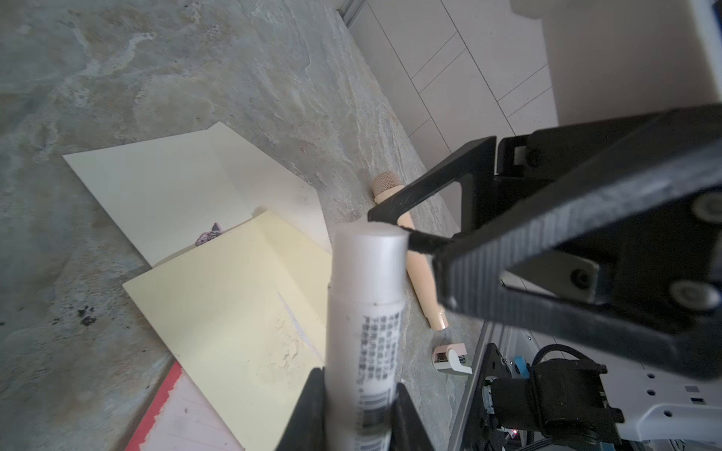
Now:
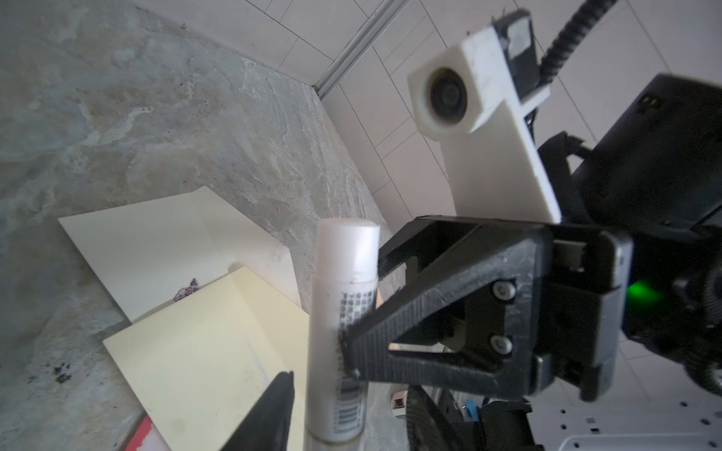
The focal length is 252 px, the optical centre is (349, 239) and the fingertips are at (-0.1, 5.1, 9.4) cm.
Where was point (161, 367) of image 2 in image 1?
[187, 312]
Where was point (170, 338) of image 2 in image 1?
[194, 284]
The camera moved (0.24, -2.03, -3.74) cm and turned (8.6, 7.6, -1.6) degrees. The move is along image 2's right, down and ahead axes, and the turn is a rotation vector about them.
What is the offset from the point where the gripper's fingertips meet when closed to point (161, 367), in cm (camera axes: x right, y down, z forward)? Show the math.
Same point in image 1: (187, 312)
Lens distortion: small
With the camera's turn undone = (187, 312) rotated by (-8.6, -7.6, 1.6) degrees = (120, 360)
Disparity in x = 120 − 161 = -41 px
Pixels from centre = 120 − 349 = -229 px
Depth = (focal length × move right − pixels from centre × move ahead) / disparity = (252 × 0.24 − (-229) × (-3.74)) / (-41) = (60.48 − 856.46) / (-41) = -795.98 / (-41) = 19.4 cm
Right of the camera ≈ -14.4 cm
Down from the camera ≈ 9.1 cm
Offset = (right, down, depth) − fingertips = (-14.4, 9.1, 19.4) − (-0.1, 5.1, 9.4) = (-14.3, 4.0, 10.0) cm
Between the fingers? no
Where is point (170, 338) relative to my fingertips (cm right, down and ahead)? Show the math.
Same point in image 1: (194, 284)
Lens distortion: small
With the camera's turn undone = (194, 284) rotated by (-8.6, -7.6, 1.6) degrees = (134, 326)
Disparity in x = 134 − 170 = -36 px
Pixels from centre = 134 − 349 = -215 px
Depth = (focal length × move right − pixels from centre × move ahead) / disparity = (252 × 0.24 − (-215) × (-3.74)) / (-36) = (60.48 − 804.1) / (-36) = -743.62 / (-36) = 20.7 cm
Right of the camera ≈ -14.6 cm
Down from the camera ≈ 7.5 cm
Offset = (right, down, depth) − fingertips = (-14.6, 7.5, 20.7) − (-0.1, 5.1, 9.4) = (-14.5, 2.4, 11.3) cm
Between the fingers? no
